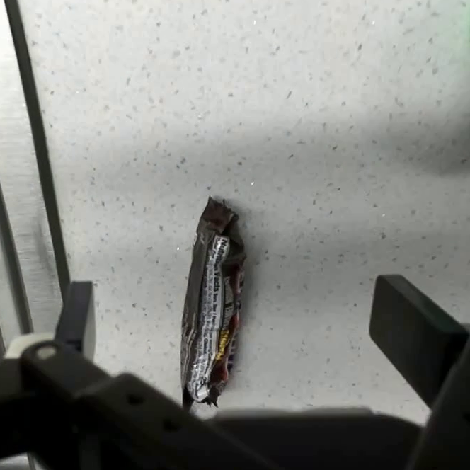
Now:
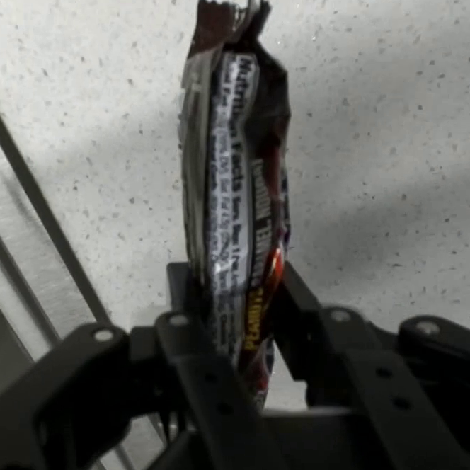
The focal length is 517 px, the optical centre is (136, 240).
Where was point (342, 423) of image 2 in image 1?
on the gripper
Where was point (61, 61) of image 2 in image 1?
[117, 200]
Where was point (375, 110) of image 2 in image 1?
[323, 297]
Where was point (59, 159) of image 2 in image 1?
[90, 261]
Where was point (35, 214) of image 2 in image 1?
[59, 294]
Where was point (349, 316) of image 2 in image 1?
on the gripper
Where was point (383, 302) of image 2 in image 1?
hidden
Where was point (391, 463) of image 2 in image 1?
on the gripper
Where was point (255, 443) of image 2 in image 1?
on the gripper
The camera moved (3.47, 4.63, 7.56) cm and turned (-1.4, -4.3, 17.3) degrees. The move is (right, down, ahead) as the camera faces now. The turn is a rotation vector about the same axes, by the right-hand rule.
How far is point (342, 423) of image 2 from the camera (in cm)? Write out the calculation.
Match in image 1: it moves with the camera, so can't triangulate
Depth by eye ~ 9.1 cm
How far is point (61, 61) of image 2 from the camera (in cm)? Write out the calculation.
Match in image 1: (117, 200)
Lens distortion: small
With the camera's turn undone = (117, 200) rotated by (1.4, 4.3, -17.3) degrees = (142, 189)
Shift in y = 189 - 61 = 128 px
Pixels from centre = 189 - 240 = -51 px
Depth = (focal length * move down - pixels from centre * move ahead) / shift = (517 * 4.63 - (-51) * 7.56) / 128 = (2393.71 - (-385.56)) / 128 = 2779.27 / 128 = 21.7 cm
